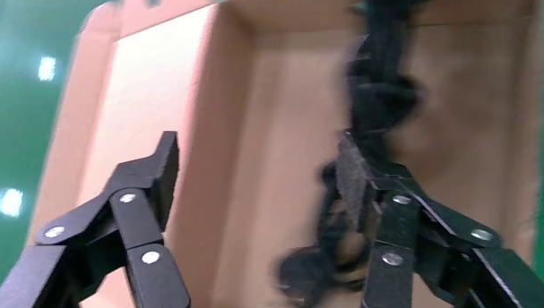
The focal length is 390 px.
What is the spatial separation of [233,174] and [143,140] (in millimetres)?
109

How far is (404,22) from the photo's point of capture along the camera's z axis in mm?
218

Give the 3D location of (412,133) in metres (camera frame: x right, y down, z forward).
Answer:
(0.089, -0.013, 0.258)

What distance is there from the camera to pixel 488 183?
236 mm

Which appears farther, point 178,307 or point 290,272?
point 290,272

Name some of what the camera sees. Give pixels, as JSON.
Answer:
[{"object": "box", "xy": [276, 96]}, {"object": "power cord", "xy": [379, 87]}]

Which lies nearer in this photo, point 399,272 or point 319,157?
point 399,272

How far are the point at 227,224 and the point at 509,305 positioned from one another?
22.3 centimetres

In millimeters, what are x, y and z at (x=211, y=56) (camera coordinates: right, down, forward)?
(-43, -69, 272)

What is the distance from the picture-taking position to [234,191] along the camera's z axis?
29.9 cm

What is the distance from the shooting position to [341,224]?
23.6 cm

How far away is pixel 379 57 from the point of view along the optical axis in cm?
21.6

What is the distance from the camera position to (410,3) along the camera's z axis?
0.22m

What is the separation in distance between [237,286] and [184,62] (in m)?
0.20

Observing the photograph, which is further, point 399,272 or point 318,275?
point 318,275

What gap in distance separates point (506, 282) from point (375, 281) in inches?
1.19

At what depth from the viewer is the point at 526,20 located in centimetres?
23.2

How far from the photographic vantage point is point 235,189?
0.30m
